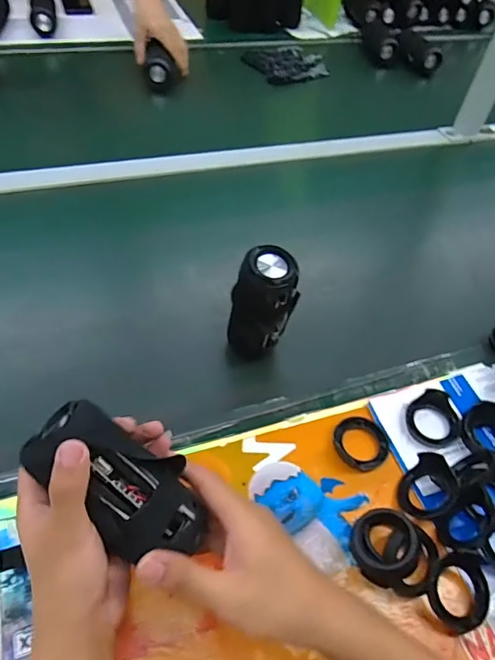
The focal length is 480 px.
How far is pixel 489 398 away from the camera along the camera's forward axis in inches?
23.15

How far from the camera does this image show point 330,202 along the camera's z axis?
111.2cm

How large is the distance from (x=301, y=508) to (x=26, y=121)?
1257mm

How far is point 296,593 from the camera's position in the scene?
336 millimetres

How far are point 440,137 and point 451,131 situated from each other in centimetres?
6.2

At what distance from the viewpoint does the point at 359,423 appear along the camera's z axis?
545mm

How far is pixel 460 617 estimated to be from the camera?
42.7 centimetres

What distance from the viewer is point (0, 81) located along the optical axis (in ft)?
3.91

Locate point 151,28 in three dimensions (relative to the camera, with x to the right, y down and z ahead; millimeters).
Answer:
(-216, -677, 1069)

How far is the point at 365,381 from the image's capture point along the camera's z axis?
0.58m

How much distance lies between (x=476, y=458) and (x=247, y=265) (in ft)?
1.04

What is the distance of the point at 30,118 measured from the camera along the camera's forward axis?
4.161ft

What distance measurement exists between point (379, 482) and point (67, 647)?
0.33m

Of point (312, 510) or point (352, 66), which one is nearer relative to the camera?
point (312, 510)

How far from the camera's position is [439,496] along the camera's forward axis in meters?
0.49

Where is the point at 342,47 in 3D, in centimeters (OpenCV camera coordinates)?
(26.5, -78.5, 132.2)

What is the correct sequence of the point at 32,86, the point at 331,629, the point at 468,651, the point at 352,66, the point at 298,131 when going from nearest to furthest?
the point at 331,629 → the point at 468,651 → the point at 32,86 → the point at 352,66 → the point at 298,131

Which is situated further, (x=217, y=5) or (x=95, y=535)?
(x=217, y=5)

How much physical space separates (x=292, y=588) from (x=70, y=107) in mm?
1290

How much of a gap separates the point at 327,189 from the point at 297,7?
2.129ft

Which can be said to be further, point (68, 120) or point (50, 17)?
point (68, 120)

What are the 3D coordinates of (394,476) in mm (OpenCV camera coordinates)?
(158, 158, 512)

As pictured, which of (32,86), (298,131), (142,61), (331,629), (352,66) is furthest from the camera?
(298,131)
